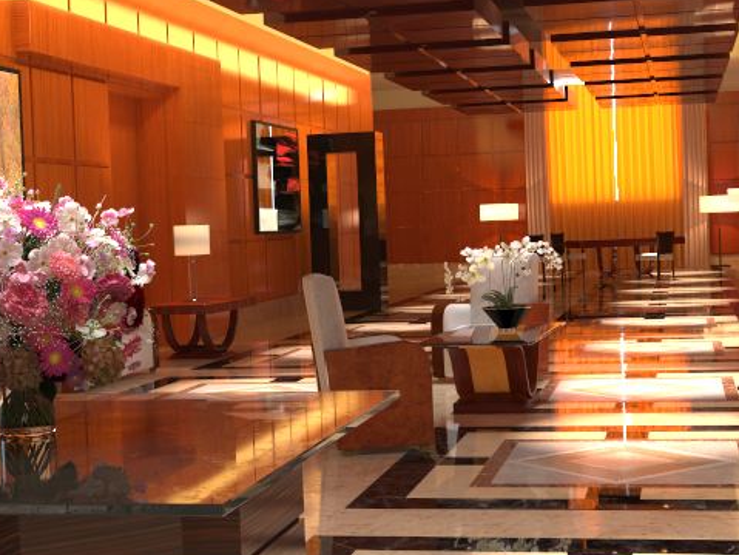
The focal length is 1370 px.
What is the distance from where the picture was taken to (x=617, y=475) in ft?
21.3

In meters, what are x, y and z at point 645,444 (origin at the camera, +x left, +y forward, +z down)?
(-1.48, 7.30, 0.89)

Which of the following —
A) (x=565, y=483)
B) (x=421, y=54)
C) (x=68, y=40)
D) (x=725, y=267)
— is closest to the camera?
(x=565, y=483)

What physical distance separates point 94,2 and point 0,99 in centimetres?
227

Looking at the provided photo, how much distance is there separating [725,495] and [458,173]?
24714mm

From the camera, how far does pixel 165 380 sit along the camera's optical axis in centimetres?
1134

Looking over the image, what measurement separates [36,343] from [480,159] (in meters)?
27.4

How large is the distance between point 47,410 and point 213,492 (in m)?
0.98

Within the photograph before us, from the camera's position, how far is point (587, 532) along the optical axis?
17.6 ft

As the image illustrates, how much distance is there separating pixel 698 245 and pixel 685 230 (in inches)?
16.7

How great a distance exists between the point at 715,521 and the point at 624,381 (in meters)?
4.63

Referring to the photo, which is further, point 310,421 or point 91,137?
point 91,137

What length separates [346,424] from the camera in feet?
11.2

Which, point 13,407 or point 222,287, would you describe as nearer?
point 13,407

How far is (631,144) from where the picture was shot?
29.5 meters

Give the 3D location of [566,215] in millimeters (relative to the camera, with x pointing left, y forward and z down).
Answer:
(-4321, 29798, -1368)

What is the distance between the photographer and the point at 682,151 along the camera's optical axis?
29.1 m

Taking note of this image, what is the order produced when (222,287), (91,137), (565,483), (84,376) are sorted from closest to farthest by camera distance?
(84,376) → (565,483) → (91,137) → (222,287)

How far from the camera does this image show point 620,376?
10322 millimetres

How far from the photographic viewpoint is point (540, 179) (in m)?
29.8

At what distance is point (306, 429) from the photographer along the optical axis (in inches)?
132

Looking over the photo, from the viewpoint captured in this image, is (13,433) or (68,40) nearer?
(13,433)

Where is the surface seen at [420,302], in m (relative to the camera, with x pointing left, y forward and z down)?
(-0.76, 20.39, 0.38)
